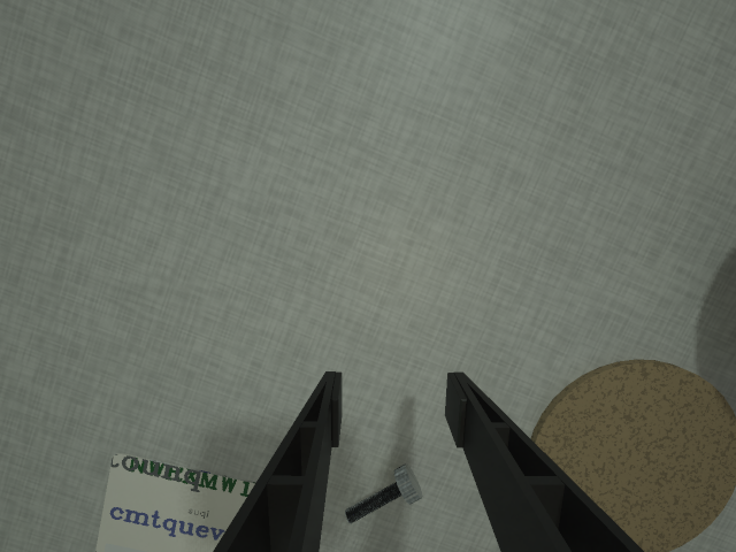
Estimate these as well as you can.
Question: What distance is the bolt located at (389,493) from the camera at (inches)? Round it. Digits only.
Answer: 6

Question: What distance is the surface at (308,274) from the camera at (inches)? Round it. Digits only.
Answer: 6

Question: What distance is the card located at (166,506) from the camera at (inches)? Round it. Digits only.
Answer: 6

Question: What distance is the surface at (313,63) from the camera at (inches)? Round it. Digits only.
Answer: 5

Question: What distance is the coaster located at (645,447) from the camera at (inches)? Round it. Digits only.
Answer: 6

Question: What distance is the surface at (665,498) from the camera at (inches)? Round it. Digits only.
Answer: 6

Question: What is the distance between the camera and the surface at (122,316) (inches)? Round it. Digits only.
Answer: 6

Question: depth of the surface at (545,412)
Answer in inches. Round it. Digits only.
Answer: 6

